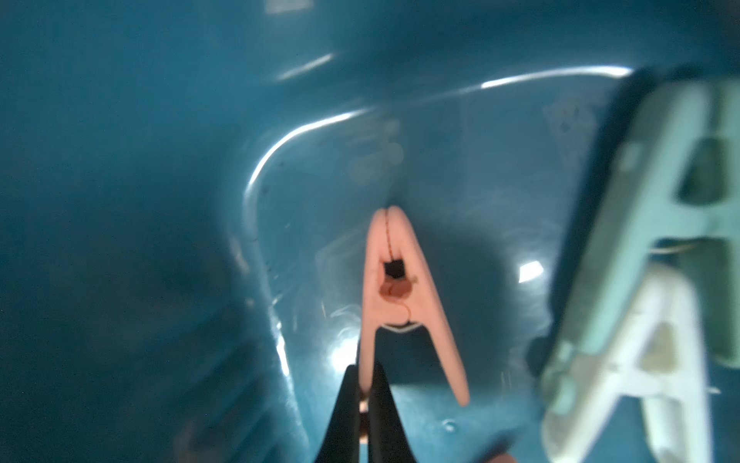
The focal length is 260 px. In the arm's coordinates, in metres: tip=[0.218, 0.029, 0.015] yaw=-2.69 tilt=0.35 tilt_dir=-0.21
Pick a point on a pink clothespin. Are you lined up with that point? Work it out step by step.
Pink clothespin: pixel (402, 304)
Going straight down, the gripper lands at: (367, 374)
Error right in the image ≈ 0.013 m
Error up in the image ≈ 0.033 m
Image right, in the arm's axes = (cos(yaw), sin(yaw)) = (cos(-2.69), sin(-2.69)) = (-0.900, -0.436)
Image up, in the arm's axes = (-sin(yaw), cos(yaw)) = (0.436, -0.900)
Move = error right · image right + error up · image up = 0.013 · (-0.900, -0.436) + 0.033 · (0.436, -0.900) = (0.003, -0.035) m
Goal = tip + move = (0.218, 0.029) + (0.003, -0.035) = (0.221, -0.006) m
Length of the move = √(0.003² + (-0.035)²) = 0.035 m
Lined up (within 0.02 m)? 0.035 ≥ 0.02, so no
